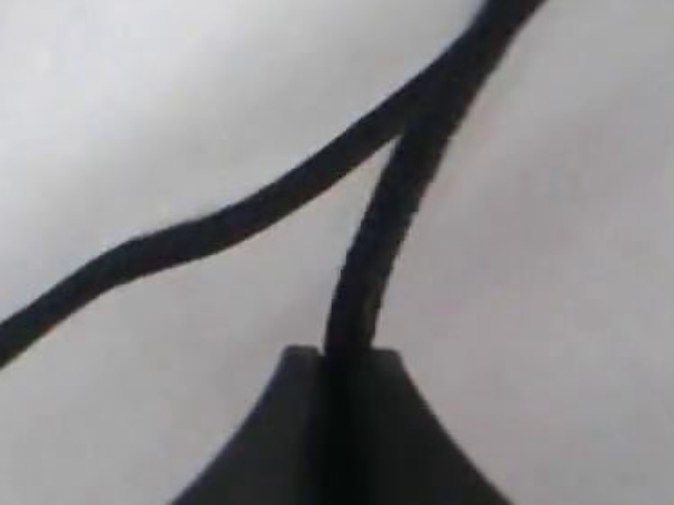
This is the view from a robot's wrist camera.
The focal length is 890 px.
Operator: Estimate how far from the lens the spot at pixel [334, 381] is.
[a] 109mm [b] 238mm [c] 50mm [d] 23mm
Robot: a
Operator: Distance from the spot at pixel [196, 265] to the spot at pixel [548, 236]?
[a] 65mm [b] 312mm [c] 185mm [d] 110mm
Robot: a
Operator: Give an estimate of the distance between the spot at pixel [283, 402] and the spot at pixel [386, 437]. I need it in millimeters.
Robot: 13mm
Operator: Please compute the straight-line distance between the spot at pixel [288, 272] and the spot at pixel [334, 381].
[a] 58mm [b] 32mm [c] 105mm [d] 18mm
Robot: a
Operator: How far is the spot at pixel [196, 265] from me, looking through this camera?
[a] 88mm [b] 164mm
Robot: b
